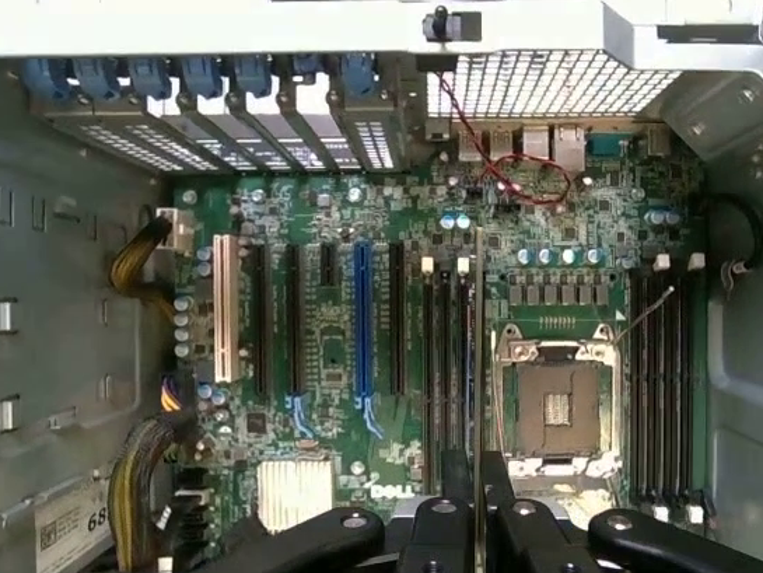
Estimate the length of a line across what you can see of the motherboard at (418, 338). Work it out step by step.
True size ≈ 29.3 cm
Edges: (176, 352), (666, 324)
Size in the image = sqrt((666 - 176)^2 + (352 - 324)^2) = 491 px
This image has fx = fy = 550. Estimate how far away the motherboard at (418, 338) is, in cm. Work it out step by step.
Distance from the camera = focal length * true size / size in the image = 550 * 29.3 / 491 = 32.8 cm
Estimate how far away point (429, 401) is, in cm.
33.0
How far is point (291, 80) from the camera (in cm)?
22.1
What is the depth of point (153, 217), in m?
0.322
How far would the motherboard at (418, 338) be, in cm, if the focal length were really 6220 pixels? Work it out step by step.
Distance from the camera = focal length * true size / size in the image = 6220 * 29.3 / 491 = 371.2 cm
